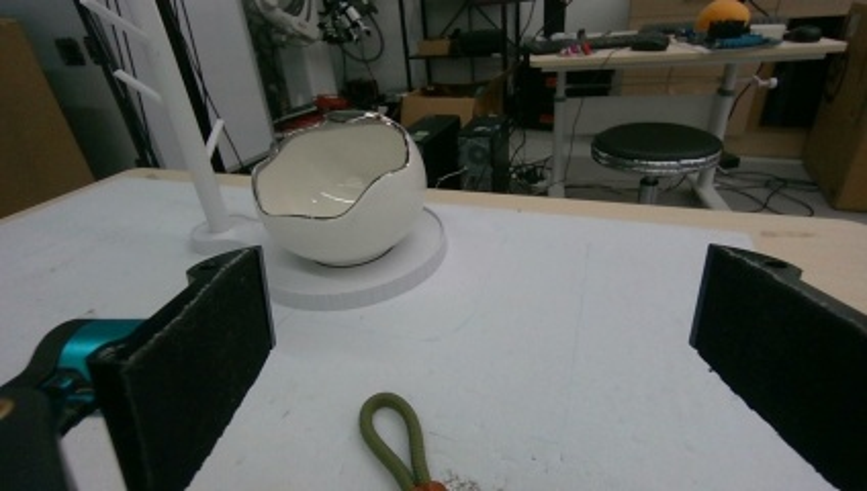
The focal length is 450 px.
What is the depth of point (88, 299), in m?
0.370
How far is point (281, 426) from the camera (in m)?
0.244
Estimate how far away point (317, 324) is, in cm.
31.9
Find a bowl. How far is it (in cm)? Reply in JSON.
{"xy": [338, 179], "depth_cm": 40.3}
